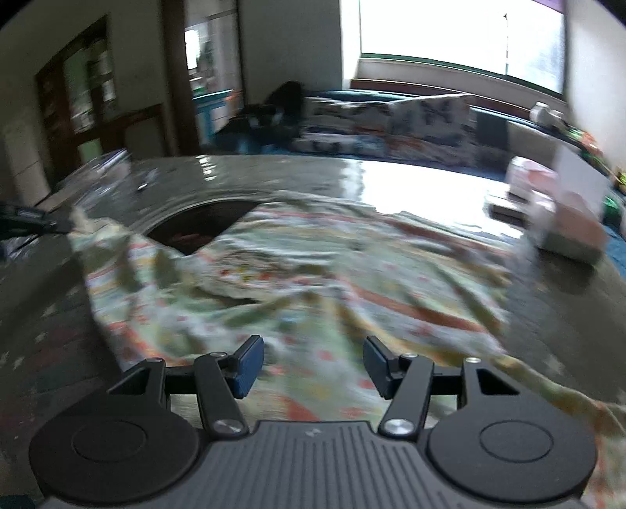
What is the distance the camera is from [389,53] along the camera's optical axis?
207.5 centimetres

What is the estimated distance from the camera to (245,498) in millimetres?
36

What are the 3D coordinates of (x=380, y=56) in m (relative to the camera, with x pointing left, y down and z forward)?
(-0.622, -1.979, 2.099)

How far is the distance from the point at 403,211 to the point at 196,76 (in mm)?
4086

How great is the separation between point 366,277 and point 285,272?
78 millimetres

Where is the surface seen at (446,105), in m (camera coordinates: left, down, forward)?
(-0.843, -1.047, 1.480)

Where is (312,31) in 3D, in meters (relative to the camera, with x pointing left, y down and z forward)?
(0.000, -1.708, 1.555)

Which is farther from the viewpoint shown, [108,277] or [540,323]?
[108,277]

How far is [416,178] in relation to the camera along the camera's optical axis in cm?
48.3

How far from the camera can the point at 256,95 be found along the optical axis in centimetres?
196.1

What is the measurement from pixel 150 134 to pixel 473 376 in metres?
3.179

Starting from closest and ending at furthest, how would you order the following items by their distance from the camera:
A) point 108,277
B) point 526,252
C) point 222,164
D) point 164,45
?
point 108,277 < point 526,252 < point 222,164 < point 164,45

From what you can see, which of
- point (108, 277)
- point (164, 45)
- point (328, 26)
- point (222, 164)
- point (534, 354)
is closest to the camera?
point (534, 354)

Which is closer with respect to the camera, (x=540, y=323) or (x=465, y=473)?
(x=465, y=473)

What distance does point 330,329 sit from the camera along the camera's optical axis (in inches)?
8.59

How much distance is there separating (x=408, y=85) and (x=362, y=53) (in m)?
0.752

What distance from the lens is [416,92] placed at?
1.811m

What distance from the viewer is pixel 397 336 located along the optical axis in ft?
0.704

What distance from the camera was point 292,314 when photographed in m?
0.230

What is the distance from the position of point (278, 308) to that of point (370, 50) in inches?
112.80

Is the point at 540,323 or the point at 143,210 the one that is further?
the point at 143,210

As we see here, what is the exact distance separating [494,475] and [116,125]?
3233 millimetres

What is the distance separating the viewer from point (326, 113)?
172.2 cm
